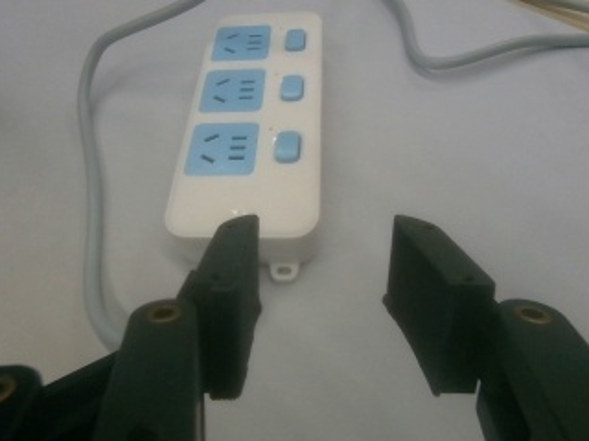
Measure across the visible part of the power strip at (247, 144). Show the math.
True size ≈ 6.9 cm
Edges: (183, 143), (319, 147)
Apparent size = √((319 - 183)² + (147 - 143)²) = 136 px
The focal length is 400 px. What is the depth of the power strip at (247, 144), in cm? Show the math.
Depth = focal length × true size / apparent size = 400 × 6.9 / 136 = 20.3 cm
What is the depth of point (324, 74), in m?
0.265
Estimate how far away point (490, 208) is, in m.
0.205
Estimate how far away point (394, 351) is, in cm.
17.3
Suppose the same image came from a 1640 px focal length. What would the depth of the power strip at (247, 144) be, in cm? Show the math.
Depth = focal length × true size / apparent size = 1640 × 6.9 / 136 = 83.2 cm
